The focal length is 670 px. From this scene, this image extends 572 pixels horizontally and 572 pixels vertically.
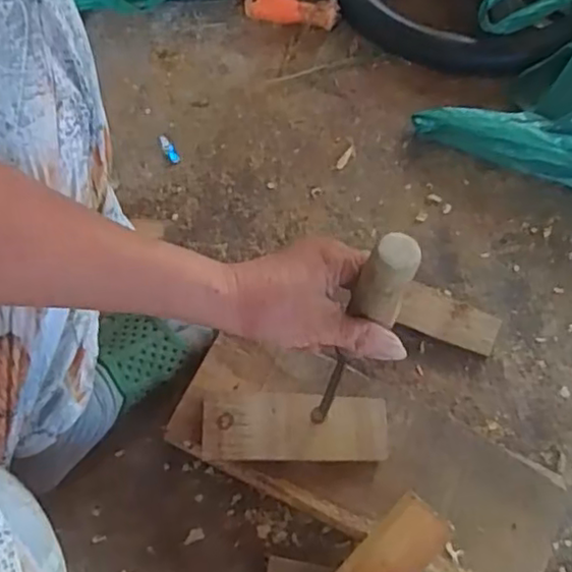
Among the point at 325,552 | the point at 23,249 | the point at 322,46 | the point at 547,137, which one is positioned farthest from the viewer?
the point at 322,46

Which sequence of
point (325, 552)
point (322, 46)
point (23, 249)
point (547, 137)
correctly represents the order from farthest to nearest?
point (322, 46)
point (547, 137)
point (325, 552)
point (23, 249)

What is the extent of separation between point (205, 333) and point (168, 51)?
1.211 feet

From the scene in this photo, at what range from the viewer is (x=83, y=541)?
0.604m

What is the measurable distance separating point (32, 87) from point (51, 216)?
8.4 centimetres

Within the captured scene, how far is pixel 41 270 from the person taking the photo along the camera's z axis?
335 millimetres

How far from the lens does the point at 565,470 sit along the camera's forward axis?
62.6 cm

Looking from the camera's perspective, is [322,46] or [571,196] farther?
[322,46]

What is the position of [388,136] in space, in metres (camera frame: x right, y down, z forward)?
(0.117, -0.167, 0.766)

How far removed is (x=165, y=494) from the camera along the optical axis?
2.031 feet

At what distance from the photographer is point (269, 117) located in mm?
777

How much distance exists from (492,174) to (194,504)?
0.470 meters

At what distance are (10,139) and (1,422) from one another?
0.165 meters

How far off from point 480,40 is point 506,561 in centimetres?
56.1

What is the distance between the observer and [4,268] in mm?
326

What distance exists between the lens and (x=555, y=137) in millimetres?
715

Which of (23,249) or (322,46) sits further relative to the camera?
(322,46)

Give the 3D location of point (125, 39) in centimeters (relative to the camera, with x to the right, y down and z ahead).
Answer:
(-19.0, -29.3, 81.9)

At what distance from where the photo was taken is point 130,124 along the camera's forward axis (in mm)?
773

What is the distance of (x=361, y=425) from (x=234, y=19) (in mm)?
521

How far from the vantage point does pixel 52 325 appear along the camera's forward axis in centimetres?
42.7

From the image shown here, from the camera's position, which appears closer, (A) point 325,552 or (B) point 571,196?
(A) point 325,552

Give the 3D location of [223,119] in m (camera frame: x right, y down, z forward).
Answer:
(-0.070, -0.188, 0.777)
